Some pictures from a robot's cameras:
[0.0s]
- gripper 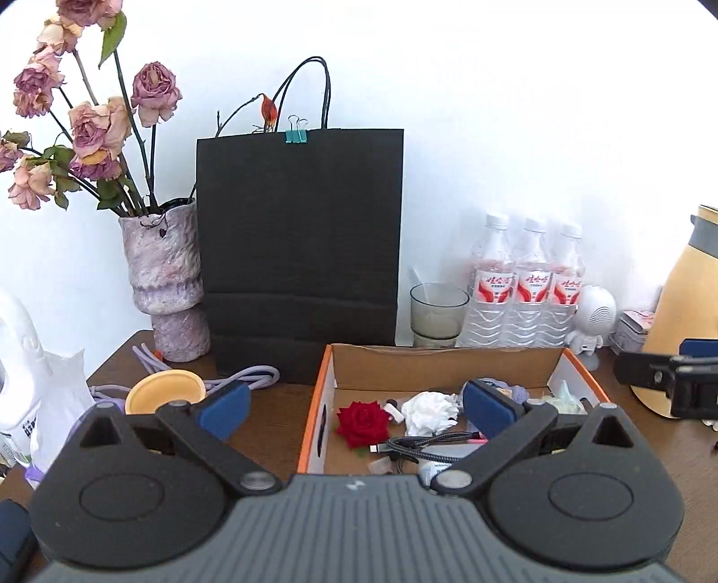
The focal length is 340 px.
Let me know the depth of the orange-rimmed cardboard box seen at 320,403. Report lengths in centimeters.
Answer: Approximately 32.3 centimetres
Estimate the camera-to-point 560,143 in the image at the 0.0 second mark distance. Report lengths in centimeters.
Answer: Approximately 39.4 centimetres
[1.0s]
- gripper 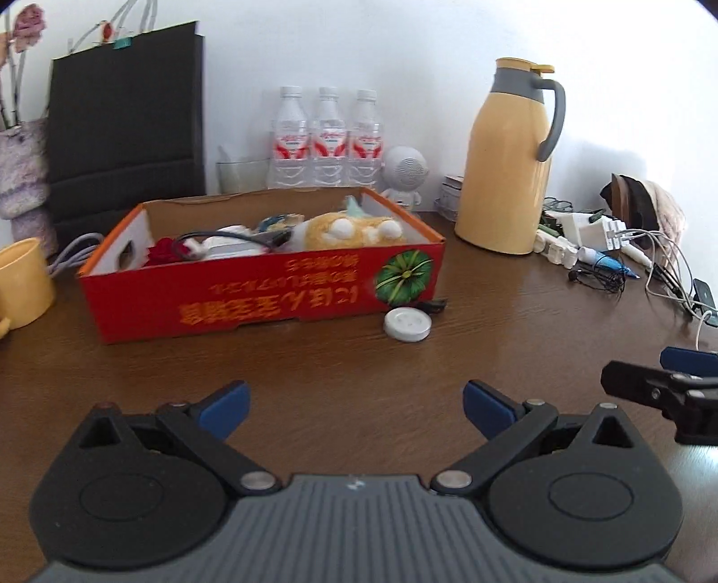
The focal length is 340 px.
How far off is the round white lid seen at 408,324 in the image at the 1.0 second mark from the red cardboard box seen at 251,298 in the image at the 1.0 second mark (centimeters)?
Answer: Approximately 13.4 centimetres
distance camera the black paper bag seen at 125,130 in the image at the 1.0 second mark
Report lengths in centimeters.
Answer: Approximately 33.1 centimetres
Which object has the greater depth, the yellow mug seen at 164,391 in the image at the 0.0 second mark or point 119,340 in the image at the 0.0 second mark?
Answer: Point 119,340 in the image at the 0.0 second mark
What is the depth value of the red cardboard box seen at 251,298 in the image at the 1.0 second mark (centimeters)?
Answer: Approximately 26.2 centimetres
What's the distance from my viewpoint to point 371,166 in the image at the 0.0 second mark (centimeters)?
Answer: Approximately 33.3 centimetres
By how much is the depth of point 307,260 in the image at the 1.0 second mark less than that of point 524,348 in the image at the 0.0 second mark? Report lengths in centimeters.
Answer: 13.8 centimetres
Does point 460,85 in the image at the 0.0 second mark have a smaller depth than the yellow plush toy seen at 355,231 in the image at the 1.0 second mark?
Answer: Nope
